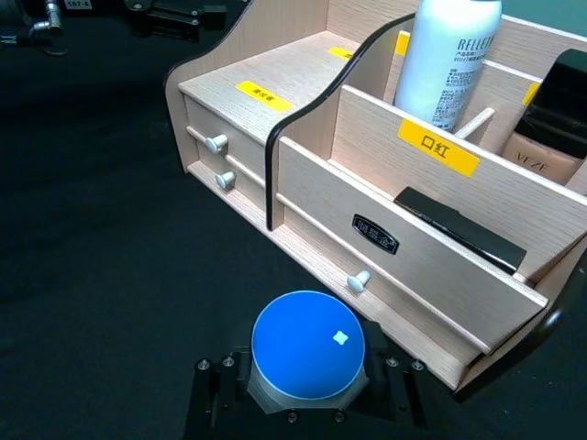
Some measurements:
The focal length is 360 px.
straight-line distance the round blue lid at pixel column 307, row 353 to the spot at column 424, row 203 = 4.7 in
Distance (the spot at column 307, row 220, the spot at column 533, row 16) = 13.3 in
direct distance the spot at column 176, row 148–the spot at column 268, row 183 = 4.4 in
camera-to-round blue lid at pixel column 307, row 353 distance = 6.0 in
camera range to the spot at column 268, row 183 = 9.6 in
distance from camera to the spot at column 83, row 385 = 8.1 in
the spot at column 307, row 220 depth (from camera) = 9.5 in
